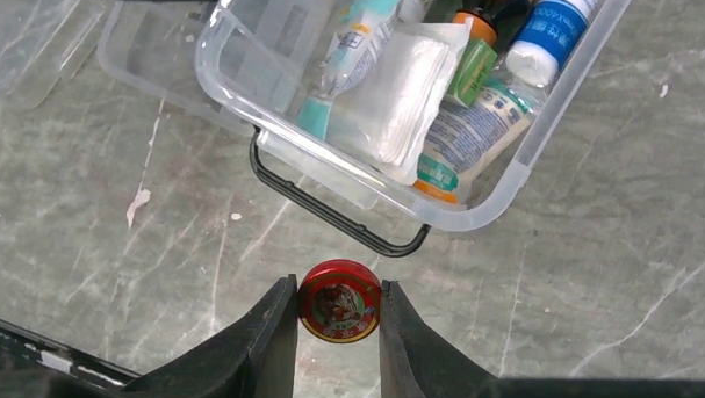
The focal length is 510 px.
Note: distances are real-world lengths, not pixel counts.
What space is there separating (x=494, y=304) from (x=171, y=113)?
0.273 m

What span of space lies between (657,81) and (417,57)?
0.157 m

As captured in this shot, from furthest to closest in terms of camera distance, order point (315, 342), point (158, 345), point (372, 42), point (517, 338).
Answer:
point (158, 345), point (315, 342), point (517, 338), point (372, 42)

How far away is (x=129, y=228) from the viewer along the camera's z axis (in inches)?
15.22

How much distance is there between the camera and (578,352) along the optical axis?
0.302m

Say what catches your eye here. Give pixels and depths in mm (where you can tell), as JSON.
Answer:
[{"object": "tub", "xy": [483, 218]}, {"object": "small round red tin", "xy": [337, 302], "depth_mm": 147}]

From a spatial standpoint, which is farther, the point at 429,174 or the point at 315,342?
the point at 315,342

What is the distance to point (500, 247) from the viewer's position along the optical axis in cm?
32.0

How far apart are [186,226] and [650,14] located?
342mm

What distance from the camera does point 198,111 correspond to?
0.383 m

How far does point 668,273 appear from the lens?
29.5cm

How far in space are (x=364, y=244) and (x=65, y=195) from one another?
0.812 feet

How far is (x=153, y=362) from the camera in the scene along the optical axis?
370mm

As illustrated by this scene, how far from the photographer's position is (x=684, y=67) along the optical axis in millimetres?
306

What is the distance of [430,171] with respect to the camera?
0.279 meters

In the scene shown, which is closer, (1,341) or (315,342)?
(315,342)

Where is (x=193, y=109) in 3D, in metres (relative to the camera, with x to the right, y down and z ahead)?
(-0.119, -0.067, 0.384)

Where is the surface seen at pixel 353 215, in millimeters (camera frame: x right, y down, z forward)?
(1, 11, 345)
